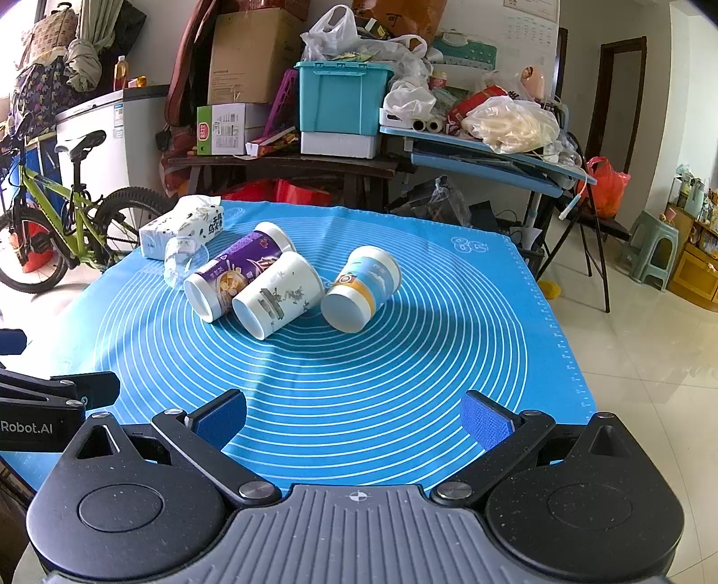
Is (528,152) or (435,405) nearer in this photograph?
(435,405)

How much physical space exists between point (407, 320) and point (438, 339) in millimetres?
43

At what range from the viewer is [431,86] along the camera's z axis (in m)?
1.07

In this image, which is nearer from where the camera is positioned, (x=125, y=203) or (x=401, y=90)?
(x=125, y=203)

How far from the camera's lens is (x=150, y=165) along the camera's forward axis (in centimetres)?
118.7

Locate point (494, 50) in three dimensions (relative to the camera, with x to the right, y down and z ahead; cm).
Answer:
(59.7, -117.6, 104.5)

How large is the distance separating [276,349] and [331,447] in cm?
12.1

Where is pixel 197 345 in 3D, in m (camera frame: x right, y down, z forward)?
(-0.165, 0.030, 0.313)

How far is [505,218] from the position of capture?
4.475ft

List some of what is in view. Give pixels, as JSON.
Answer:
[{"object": "clear cup", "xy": [182, 265]}]

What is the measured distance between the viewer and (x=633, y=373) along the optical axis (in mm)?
1017

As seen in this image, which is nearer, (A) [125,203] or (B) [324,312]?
(B) [324,312]

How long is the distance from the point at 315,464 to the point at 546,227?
1.70 meters

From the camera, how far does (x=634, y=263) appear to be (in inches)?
67.12

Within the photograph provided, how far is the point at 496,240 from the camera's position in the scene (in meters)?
0.62

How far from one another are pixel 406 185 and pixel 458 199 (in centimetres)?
28.4

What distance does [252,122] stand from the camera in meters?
1.05

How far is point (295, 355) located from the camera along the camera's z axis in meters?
0.32
